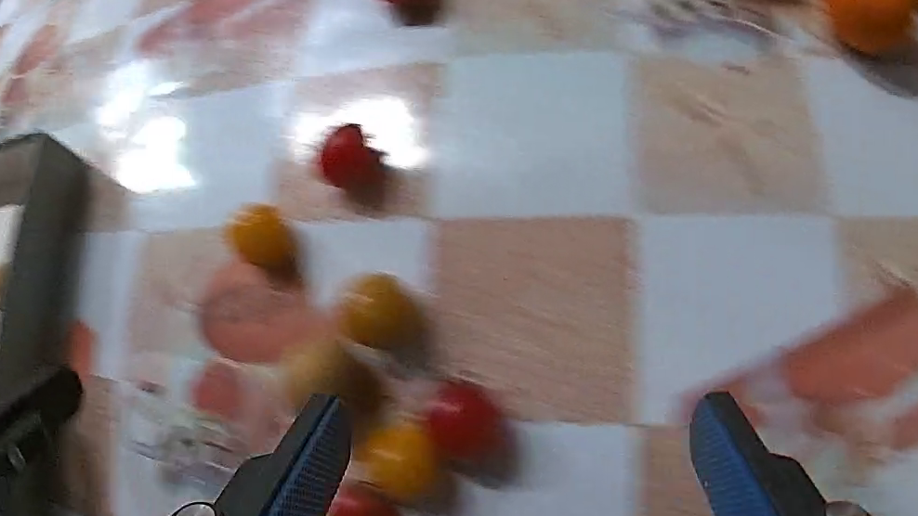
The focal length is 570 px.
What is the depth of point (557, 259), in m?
0.176
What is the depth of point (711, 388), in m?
0.158
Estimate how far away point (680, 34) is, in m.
0.193
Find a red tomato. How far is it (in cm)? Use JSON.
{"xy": [463, 419], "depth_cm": 14.8}
